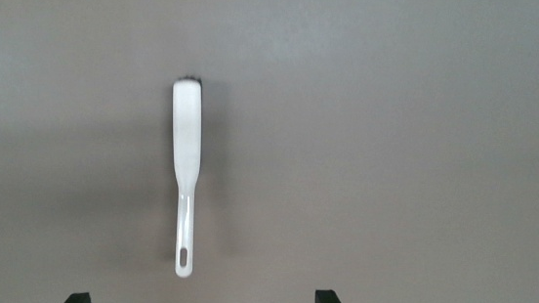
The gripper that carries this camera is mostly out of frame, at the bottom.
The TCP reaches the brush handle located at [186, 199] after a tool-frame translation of 1.9 in to the left, 1.8 in down and 15.6 in forward.
